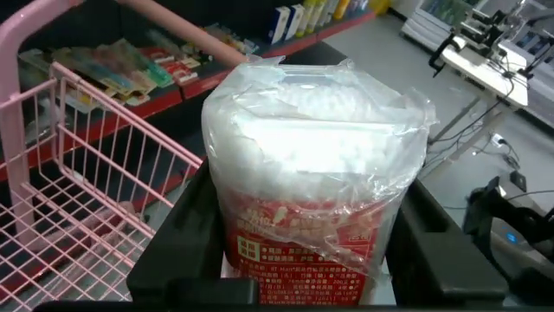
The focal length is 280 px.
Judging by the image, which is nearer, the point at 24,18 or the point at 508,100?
the point at 24,18

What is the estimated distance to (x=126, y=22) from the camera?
2.965 feet

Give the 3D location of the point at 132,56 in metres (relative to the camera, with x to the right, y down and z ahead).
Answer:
(-0.425, -0.309, 0.857)

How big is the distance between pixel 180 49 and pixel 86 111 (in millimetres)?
396

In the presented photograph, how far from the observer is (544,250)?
1.343 meters

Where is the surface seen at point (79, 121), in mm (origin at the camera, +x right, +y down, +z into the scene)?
(-464, -90, 683)

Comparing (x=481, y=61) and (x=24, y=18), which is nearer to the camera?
(x=24, y=18)

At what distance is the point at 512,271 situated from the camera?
1.345m

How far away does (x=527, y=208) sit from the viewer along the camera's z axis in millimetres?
1494

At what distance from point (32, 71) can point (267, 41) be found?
803 mm

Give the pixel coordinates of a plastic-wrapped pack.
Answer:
(314, 156)

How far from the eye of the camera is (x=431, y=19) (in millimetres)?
3010

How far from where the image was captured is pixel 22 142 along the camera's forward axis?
0.471 meters

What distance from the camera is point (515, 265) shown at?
1333 millimetres

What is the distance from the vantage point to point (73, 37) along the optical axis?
80.7 centimetres

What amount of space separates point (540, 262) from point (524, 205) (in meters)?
0.335

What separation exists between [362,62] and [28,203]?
8.046 ft

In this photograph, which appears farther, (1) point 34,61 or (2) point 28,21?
(1) point 34,61
